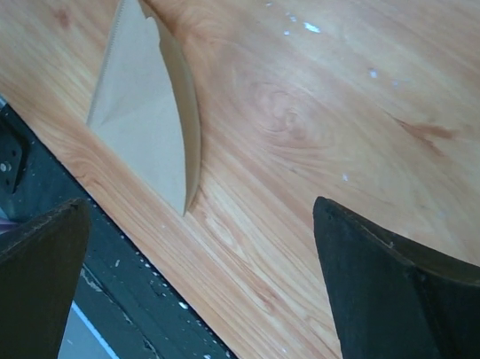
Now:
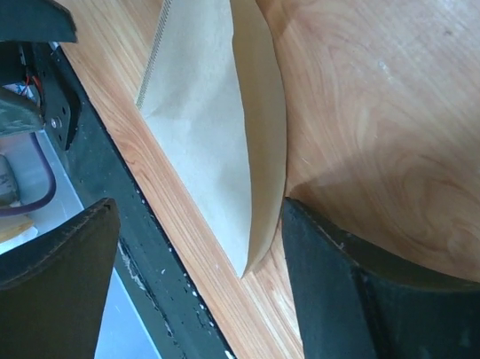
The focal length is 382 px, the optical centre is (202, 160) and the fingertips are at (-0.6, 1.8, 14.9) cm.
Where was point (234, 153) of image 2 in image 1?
[169, 116]
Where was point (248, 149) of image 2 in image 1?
[179, 112]
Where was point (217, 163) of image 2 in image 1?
[158, 134]
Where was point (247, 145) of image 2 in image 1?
[177, 110]
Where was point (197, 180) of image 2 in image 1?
[144, 157]
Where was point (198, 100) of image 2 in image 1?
[139, 95]
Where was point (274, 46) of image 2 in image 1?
[181, 50]
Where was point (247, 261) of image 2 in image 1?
[185, 204]
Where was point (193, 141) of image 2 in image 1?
[138, 124]
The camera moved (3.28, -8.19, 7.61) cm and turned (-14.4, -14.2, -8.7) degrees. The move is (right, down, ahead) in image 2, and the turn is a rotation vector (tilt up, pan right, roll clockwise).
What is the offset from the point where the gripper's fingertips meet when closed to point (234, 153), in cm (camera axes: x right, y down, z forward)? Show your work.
In image 1: (169, 116)
Lens distortion: small
With the camera's turn undone = (169, 116) rotated by (14.4, 14.2, 8.7) degrees = (281, 15)
Disparity in y = 15 - 153 = -138 px
Pixels from centre = 15 - 160 = -145 px
Depth = (focal length * move down - pixels from centre * move ahead) / disparity = (382 * (-8.19) - (-145) * 7.61) / (-138) = (-3128.58 - (-1103.45)) / (-138) = -2025.13 / (-138) = 14.7 cm
Right of the camera = (x - centre x) * depth / focal length = (234 - 202) * 14.7 / 382 = 1.2 cm
Down from the camera = (y - centre y) * depth / focal length = (153 - 160) * 14.7 / 382 = -0.3 cm
Offset = (right, down, depth) - fingertips = (1.2, -0.3, 14.7) - (-0.6, 1.8, 14.9) = (1.8, -2.1, -0.2) cm
Between the fingers? maybe
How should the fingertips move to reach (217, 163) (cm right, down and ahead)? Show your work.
In image 1: (158, 134)
Lens distortion: small
With the camera's turn undone = (158, 134) rotated by (14.4, 14.2, 8.7) degrees = (266, 34)
Disparity in y = 34 - 163 = -129 px
Pixels from centre = 34 - 160 = -126 px
Depth = (focal length * move down - pixels from centre * move ahead) / disparity = (382 * (-8.19) - (-126) * 7.61) / (-129) = (-3128.58 - (-958.86)) / (-129) = -2169.72 / (-129) = 16.8 cm
Right of the camera = (x - centre x) * depth / focal length = (217 - 202) * 16.8 / 382 = 0.7 cm
Down from the camera = (y - centre y) * depth / focal length = (163 - 160) * 16.8 / 382 = 0.1 cm
Offset = (right, down, depth) - fingertips = (0.7, 0.1, 16.8) - (-0.6, 1.8, 14.9) = (1.3, -1.7, 1.9) cm
Between the fingers? no
